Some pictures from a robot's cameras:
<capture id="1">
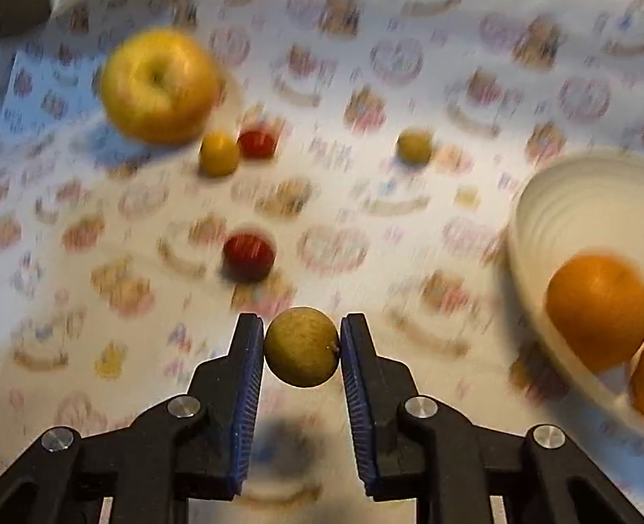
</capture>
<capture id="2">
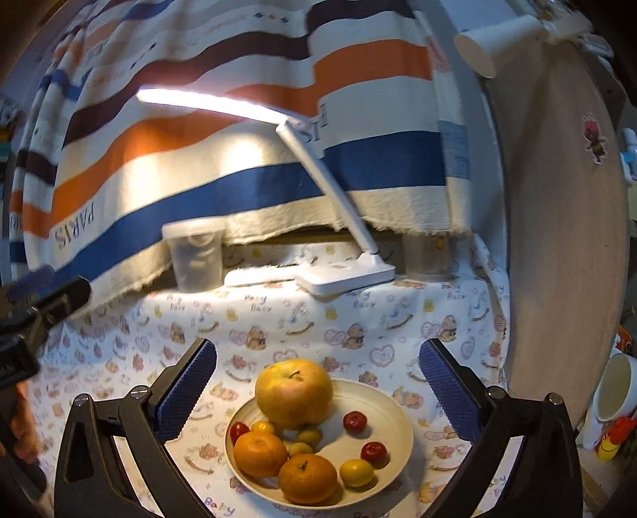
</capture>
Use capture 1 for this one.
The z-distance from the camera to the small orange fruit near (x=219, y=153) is 25.8 centimeters.
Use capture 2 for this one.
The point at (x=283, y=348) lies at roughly 32.1 centimeters from the camera.
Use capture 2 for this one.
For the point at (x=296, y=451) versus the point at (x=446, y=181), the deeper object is the point at (x=446, y=181).
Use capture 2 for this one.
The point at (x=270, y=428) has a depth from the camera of 21.6 centimeters.
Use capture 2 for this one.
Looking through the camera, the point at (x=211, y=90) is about 29.9 centimeters away.
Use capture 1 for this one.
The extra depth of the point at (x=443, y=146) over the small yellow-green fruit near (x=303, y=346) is 15.5 centimeters.
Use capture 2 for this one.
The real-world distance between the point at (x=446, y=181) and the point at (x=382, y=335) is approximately 20.9 centimeters.
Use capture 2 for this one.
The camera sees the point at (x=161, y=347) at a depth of 33.4 centimeters.
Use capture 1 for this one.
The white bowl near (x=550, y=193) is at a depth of 21.9 centimeters.
